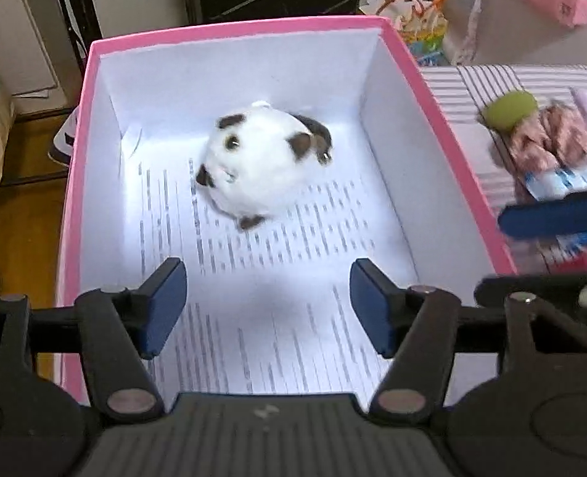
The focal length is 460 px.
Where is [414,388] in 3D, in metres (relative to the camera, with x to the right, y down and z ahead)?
(0.019, 0.024, 0.068)

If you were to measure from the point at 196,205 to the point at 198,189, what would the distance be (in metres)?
0.014

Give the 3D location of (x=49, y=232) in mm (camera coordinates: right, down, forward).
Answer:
(-598, 4, 1026)

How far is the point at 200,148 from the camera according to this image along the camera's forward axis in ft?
1.156

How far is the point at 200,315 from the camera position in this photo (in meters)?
0.293

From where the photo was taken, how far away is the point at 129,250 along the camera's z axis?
0.309 meters

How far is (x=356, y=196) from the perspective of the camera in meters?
0.344

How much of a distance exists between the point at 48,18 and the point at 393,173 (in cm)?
109.5

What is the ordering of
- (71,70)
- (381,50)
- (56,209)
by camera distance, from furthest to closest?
(71,70) → (56,209) → (381,50)

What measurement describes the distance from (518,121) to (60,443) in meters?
0.405

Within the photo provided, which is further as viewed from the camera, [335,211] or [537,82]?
[537,82]

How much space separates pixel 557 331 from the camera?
8.3cm

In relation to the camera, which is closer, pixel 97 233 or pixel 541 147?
pixel 97 233

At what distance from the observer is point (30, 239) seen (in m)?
1.014

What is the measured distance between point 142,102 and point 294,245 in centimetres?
15.0

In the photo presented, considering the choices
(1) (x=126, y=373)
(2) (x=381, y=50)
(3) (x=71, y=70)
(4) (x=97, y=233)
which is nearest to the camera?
(1) (x=126, y=373)

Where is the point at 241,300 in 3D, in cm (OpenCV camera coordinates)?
(-3.4, 4.1, 30.0)

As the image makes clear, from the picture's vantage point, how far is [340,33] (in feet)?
0.949

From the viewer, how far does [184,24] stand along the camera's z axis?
3.276 ft

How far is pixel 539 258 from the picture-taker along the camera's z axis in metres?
0.330

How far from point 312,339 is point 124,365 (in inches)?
8.87

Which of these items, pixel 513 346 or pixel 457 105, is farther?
pixel 457 105

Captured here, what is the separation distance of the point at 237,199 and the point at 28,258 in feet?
3.065
